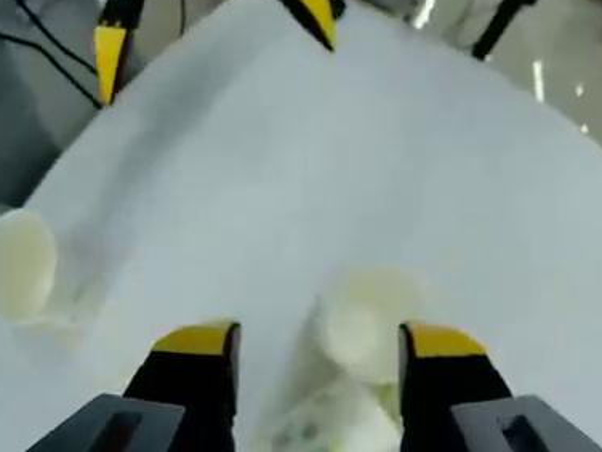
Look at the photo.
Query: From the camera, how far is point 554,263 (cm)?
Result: Roughly 32.0 centimetres.
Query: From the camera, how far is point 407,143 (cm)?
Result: Roughly 34.6 centimetres.
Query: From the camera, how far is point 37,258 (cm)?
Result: Roughly 16.5 centimetres.
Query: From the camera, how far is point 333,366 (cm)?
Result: Roughly 25.1 centimetres.
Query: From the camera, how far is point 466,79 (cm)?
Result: Roughly 41.5 centimetres.
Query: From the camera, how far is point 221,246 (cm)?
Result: Roughly 27.4 centimetres.
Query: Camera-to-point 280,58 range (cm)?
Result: Roughly 36.6 centimetres.
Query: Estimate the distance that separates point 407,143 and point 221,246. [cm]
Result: About 22.0 centimetres, straight-line.
